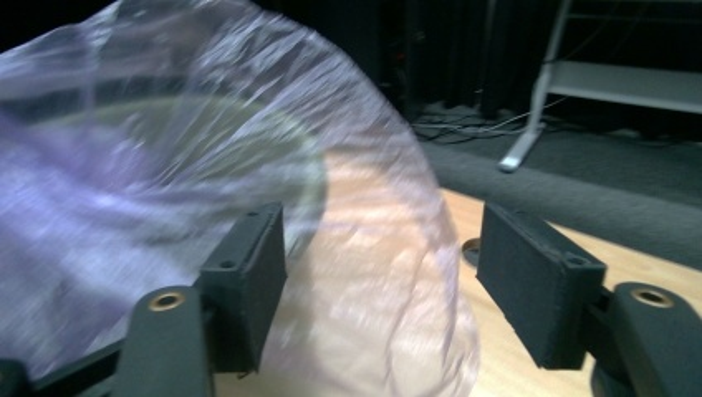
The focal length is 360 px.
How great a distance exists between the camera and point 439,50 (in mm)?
2027

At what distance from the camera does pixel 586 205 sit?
1.42 m

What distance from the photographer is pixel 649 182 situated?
4.951ft

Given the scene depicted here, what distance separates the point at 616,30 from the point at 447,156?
2.911ft

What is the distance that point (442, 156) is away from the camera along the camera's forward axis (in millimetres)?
1779

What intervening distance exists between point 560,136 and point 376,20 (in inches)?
44.38

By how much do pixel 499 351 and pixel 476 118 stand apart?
1940 mm

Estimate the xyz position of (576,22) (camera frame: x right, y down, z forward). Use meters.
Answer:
(1.018, -0.792, 1.603)

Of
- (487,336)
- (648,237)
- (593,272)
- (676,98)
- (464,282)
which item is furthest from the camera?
(676,98)

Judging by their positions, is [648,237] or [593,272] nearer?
[593,272]

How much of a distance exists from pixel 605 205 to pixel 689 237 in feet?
0.87

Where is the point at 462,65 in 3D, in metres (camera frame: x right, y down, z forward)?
(0.636, -0.754, 2.029)

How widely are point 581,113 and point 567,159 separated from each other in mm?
357

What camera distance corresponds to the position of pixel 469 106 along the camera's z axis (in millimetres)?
2148

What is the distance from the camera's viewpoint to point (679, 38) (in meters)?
1.47

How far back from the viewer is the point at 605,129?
6.041 feet

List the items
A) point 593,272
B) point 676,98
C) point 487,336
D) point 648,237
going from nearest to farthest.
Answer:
point 593,272, point 487,336, point 648,237, point 676,98

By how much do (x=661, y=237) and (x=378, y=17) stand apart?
1.34 metres

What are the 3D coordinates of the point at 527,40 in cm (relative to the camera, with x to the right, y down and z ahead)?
(88.4, -78.9, 178.5)

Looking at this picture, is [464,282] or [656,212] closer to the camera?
[464,282]

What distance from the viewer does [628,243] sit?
1261mm

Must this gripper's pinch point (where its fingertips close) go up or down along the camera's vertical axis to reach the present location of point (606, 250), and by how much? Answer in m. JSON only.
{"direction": "down", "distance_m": 0.048}

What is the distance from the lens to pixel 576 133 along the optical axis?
1869mm

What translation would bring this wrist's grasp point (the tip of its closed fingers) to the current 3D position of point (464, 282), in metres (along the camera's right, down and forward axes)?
(0.104, 0.077, 0.244)

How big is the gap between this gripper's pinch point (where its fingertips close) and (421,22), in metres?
1.61

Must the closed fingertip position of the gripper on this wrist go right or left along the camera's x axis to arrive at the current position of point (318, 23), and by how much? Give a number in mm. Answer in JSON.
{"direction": "left", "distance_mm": 143}

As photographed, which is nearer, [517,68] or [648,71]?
[648,71]
